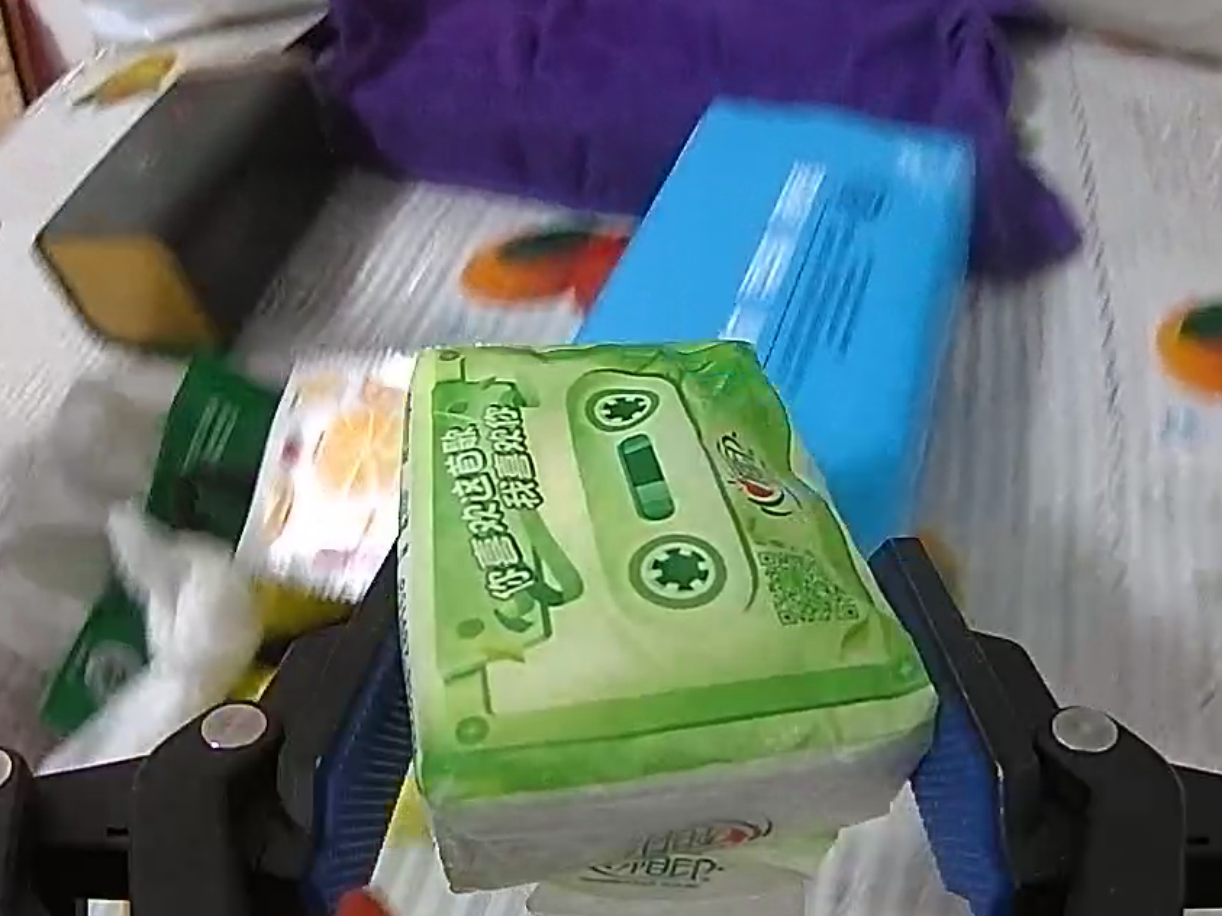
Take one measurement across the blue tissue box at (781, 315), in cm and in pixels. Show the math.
True span ~ 8.6 cm
Edges: (610, 279), (944, 350)
Span in the image = sqrt((944 - 610)**2 + (350 - 279)**2) = 341 px
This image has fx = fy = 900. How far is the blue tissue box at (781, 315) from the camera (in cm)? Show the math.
Depth = focal length * true span / span in the image = 900 * 8.6 / 341 = 22.7 cm
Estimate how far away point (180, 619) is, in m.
0.18
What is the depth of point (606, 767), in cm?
7.5
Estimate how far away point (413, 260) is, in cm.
33.7
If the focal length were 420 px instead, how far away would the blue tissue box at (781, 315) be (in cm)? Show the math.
Depth = focal length * true span / span in the image = 420 * 8.6 / 341 = 10.6 cm
